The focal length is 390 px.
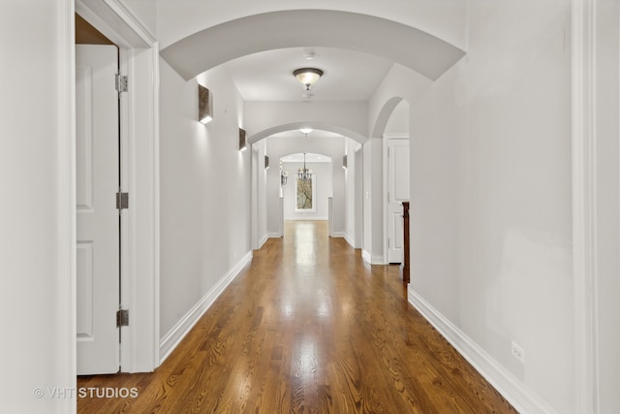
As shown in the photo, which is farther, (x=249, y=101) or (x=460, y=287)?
(x=249, y=101)

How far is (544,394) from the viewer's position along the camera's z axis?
176cm

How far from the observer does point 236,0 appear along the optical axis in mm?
2504

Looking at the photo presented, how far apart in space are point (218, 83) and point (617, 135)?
3746 mm

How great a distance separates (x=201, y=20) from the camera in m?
2.52

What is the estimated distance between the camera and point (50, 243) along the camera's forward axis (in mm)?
1407

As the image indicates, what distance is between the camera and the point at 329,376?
227 centimetres

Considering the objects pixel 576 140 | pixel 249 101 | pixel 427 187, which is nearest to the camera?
pixel 576 140

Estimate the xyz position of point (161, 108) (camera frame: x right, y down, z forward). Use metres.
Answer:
(-0.99, -0.66, 2.58)

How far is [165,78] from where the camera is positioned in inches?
105

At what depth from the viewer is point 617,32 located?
56.7 inches

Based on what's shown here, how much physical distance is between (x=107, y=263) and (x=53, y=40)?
1326mm

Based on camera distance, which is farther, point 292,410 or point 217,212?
point 217,212

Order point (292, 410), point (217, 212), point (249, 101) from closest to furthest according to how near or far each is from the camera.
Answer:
point (292, 410), point (217, 212), point (249, 101)

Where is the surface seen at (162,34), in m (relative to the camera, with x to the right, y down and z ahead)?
(-0.95, -1.11, 2.51)

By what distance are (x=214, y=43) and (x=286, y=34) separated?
0.53 m

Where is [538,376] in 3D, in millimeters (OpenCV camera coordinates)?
(1062, 789, 1808)

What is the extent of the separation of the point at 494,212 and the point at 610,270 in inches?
31.3

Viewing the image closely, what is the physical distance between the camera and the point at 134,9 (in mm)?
2158

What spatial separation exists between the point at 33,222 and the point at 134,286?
44.4 inches

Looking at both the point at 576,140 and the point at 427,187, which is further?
the point at 427,187

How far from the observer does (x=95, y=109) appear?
2.29m

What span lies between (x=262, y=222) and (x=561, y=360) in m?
7.55
